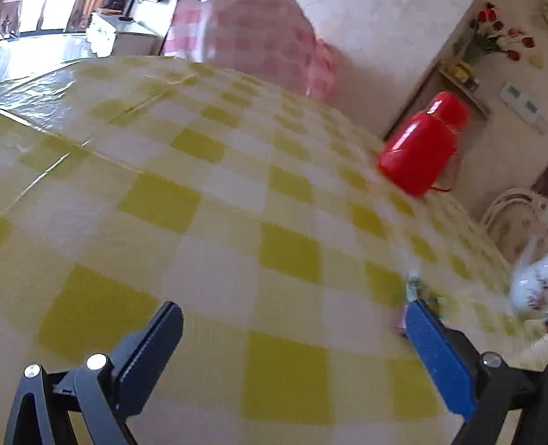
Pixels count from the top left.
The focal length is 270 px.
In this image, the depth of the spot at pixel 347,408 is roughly 5.5 in.
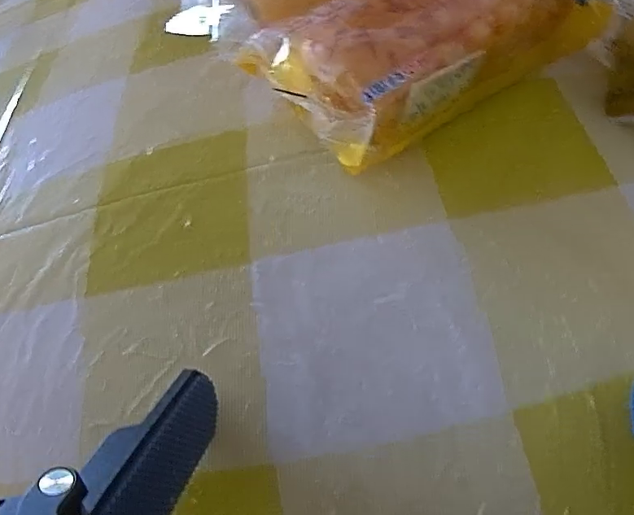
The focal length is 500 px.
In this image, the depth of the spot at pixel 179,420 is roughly 4.0 in.
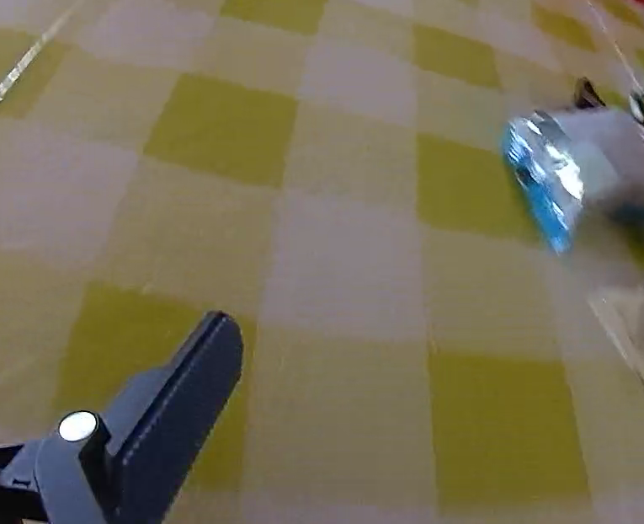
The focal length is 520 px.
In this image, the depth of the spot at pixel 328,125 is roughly 8.8 in.
